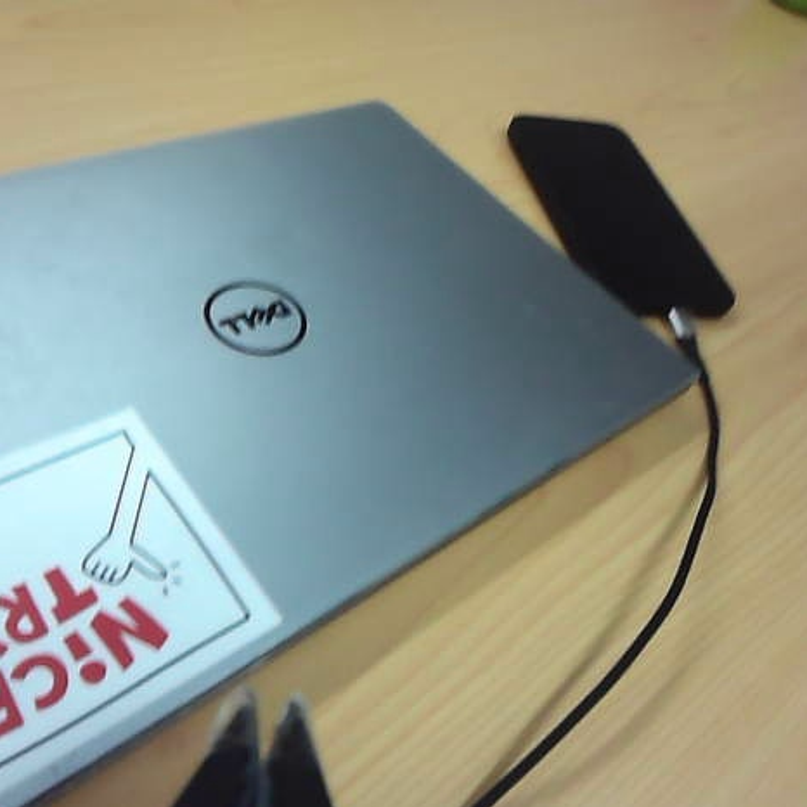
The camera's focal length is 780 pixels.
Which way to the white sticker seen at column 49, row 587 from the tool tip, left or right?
My answer: left.
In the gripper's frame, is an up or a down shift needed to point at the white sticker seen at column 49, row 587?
The gripper should go down.
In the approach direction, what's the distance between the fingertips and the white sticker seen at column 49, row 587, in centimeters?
Estimated 10.4 centimeters.
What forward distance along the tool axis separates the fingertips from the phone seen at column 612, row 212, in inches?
14.6 inches.
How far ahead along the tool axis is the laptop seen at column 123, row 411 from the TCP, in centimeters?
That'd be 16.7 centimeters.
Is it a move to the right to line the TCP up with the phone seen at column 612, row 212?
Yes.
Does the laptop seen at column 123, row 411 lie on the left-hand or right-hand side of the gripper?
Hmm, left.
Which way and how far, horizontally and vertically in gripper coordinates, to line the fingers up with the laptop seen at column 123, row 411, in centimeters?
You'd move 6.6 centimeters left and 4.7 centimeters down.
